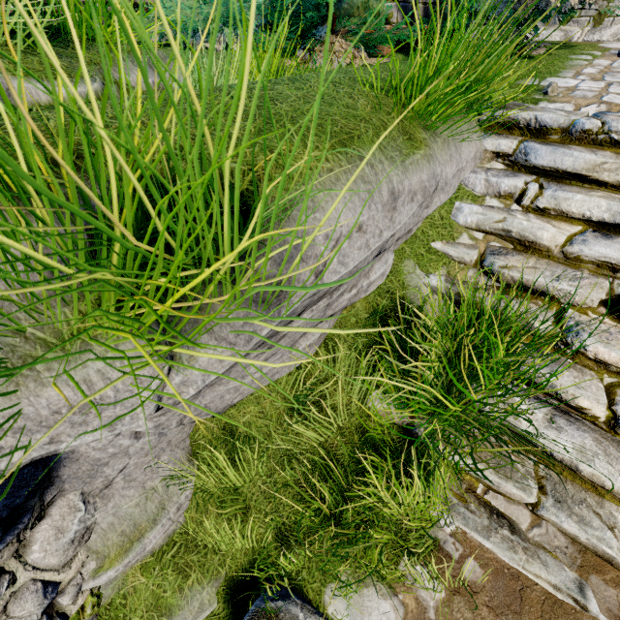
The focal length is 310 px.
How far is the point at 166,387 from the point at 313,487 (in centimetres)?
145

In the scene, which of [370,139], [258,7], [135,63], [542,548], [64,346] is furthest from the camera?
[258,7]

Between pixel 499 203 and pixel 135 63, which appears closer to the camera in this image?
pixel 135 63

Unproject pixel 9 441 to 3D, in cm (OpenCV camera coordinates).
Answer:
(-92, 40, 95)

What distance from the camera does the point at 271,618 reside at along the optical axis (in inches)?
70.6

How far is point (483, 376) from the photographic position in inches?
75.8

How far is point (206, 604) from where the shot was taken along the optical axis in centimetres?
209

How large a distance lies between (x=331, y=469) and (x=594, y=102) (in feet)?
13.4

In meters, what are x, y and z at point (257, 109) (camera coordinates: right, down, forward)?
(-0.28, -1.07, 1.66)

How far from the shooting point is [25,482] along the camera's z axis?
1.53m

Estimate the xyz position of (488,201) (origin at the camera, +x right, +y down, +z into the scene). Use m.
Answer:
(1.61, -0.98, 2.79)

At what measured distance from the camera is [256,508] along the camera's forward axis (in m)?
2.16

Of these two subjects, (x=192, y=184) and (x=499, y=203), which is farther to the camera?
(x=499, y=203)

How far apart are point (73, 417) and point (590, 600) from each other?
9.10 ft

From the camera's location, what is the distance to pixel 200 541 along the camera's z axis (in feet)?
7.18

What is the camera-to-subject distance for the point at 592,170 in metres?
2.53

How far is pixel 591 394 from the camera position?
79.7 inches

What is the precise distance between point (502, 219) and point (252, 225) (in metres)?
2.53

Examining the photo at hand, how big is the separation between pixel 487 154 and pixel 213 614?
4.26 metres

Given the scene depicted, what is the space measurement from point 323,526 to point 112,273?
1.98 m

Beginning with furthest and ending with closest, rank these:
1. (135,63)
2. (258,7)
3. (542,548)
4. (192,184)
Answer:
(258,7)
(135,63)
(542,548)
(192,184)

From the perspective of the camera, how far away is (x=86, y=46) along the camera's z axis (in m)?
2.13

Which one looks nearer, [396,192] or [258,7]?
[396,192]
